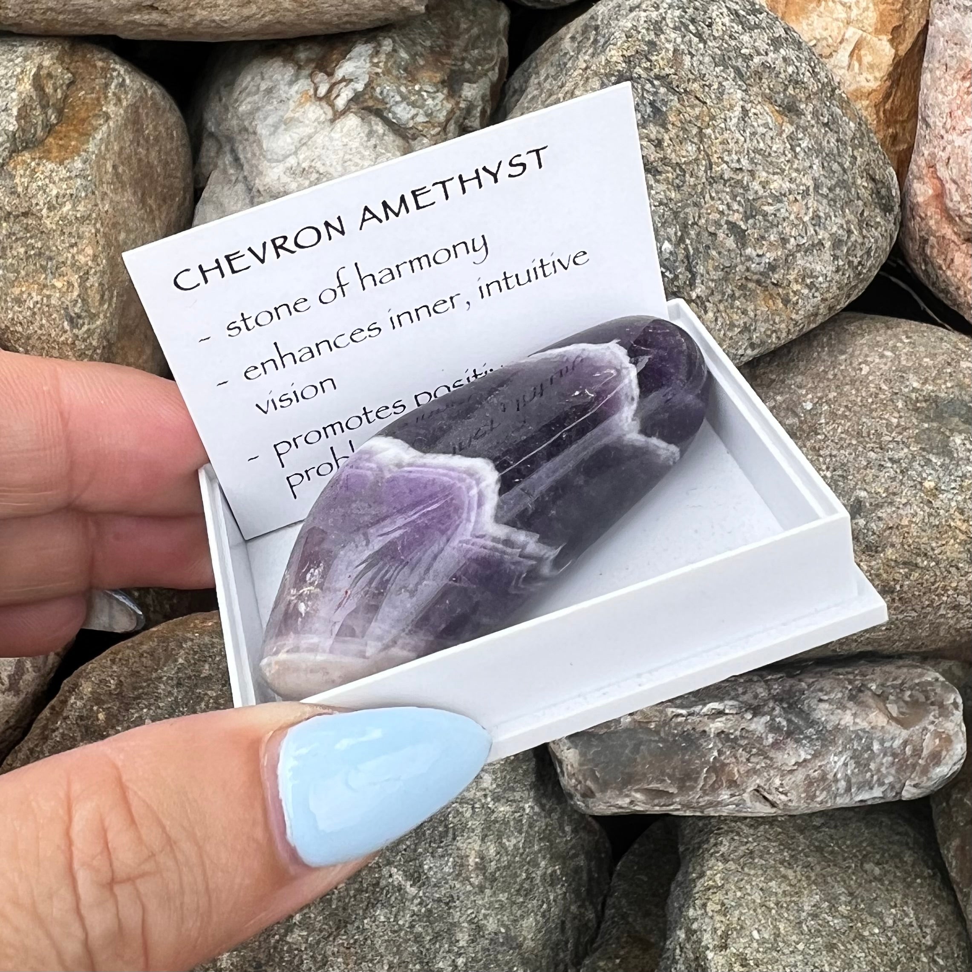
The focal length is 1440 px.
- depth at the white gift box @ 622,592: 13.2 centimeters.
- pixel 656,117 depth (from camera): 17.8 centimeters.
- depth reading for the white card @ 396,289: 15.0 centimeters.
